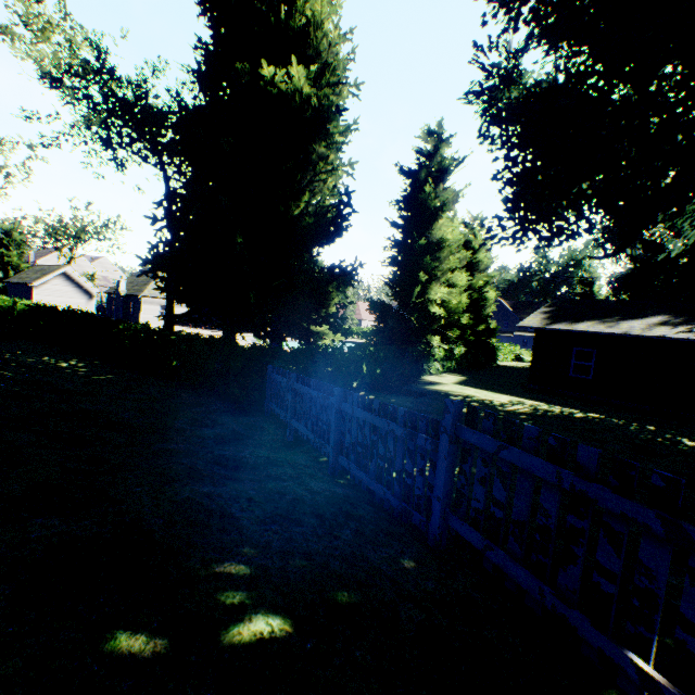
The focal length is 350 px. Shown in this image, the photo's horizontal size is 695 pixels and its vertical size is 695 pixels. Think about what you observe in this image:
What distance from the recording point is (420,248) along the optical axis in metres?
22.2

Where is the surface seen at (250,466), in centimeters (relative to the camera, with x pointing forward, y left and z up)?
(552, 154, -189)

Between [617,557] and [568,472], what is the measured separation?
476 mm

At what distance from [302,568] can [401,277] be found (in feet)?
72.9

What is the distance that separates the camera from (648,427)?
13266 millimetres

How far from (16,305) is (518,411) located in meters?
33.2

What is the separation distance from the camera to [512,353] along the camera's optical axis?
40.3 meters

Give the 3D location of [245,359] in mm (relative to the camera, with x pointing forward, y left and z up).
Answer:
(10508, 3070, -378)

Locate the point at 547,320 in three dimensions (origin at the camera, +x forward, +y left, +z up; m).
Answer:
(19.89, -11.47, 1.52)

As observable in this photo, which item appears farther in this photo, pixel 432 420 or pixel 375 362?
pixel 375 362

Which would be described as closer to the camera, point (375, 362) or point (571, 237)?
point (375, 362)

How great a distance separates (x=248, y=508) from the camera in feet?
11.4

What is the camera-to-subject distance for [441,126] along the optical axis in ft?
75.6

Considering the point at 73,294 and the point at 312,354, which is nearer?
the point at 312,354

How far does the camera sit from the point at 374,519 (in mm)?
3605

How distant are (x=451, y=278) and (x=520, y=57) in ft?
47.9

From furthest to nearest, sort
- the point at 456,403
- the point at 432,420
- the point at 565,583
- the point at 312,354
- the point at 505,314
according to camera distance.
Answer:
the point at 505,314 > the point at 312,354 > the point at 432,420 > the point at 456,403 > the point at 565,583

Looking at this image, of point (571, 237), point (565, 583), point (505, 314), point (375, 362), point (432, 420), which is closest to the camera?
point (565, 583)

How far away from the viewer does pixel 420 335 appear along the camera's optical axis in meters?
22.4

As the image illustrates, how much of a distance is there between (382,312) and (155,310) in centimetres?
3320

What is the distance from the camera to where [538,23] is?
1153cm

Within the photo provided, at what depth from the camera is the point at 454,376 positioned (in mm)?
22516

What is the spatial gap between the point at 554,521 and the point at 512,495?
3.68m
